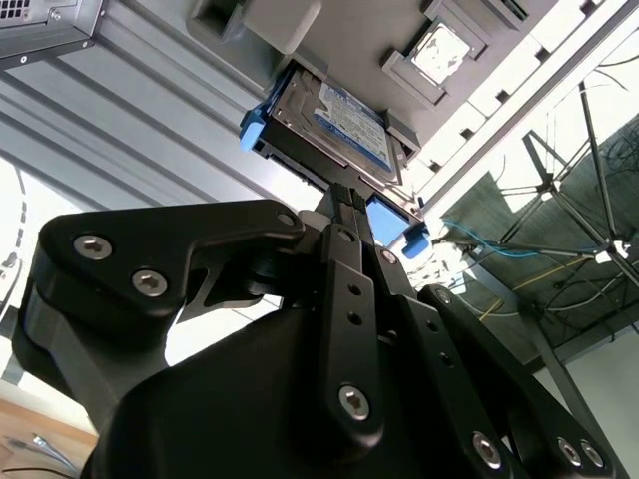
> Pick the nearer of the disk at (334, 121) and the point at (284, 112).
The point at (284, 112) is in front.
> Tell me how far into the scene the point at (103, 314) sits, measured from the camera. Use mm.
It's roughly 69 mm from the lens.
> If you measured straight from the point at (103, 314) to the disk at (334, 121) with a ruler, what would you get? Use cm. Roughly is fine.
Best guess: 20 cm.
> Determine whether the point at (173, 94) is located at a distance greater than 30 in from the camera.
No
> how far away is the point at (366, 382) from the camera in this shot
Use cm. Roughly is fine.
Approximately 7 cm.
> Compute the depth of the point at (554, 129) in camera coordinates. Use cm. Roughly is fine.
The depth is 117 cm.
